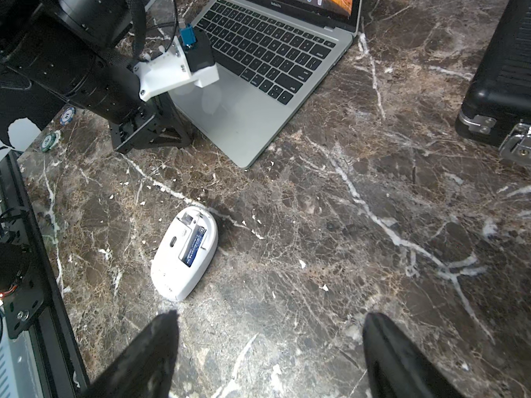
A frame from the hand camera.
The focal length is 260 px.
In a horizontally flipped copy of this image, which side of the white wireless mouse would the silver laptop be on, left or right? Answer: left
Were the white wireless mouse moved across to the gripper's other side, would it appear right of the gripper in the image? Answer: yes
